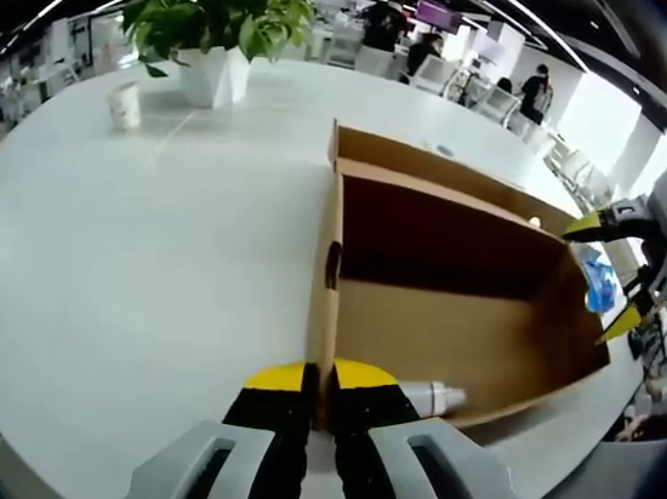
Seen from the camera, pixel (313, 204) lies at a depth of 0.280 m.
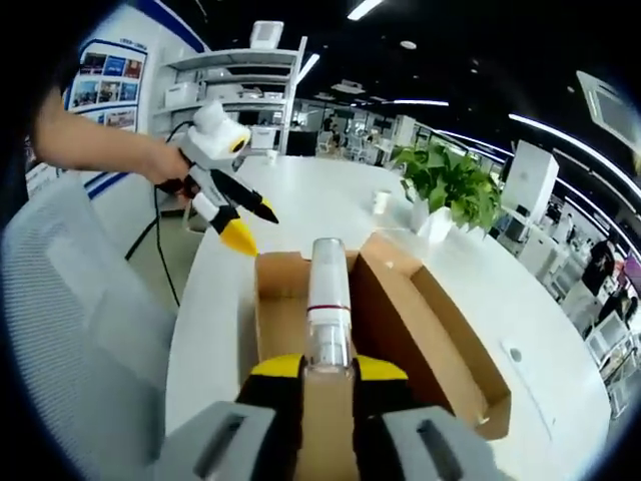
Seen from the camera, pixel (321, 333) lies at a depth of 0.114 m.
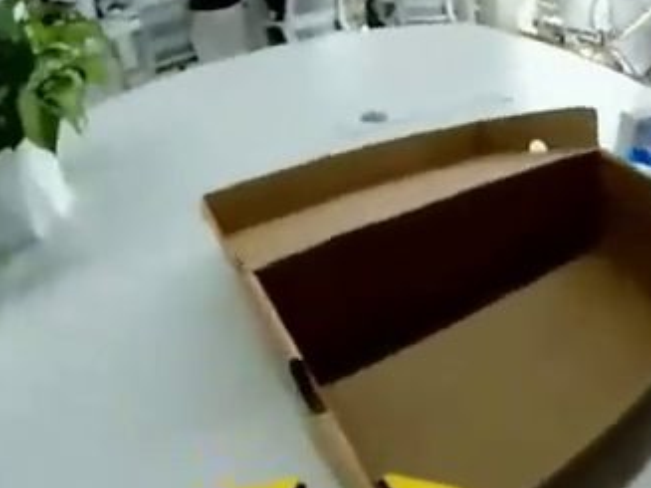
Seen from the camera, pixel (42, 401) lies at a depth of 0.260 m.
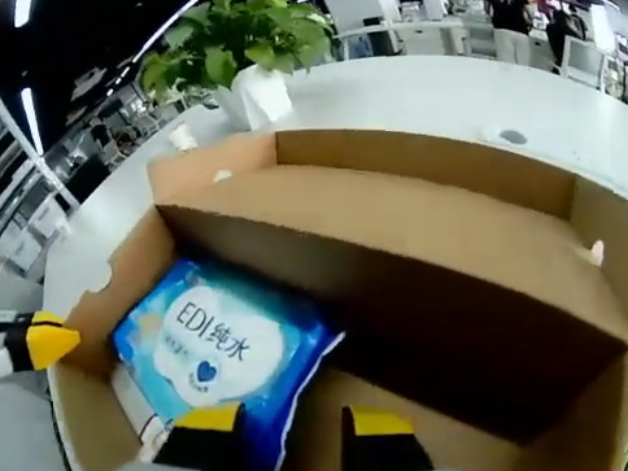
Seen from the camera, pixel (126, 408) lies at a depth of 0.136 m.
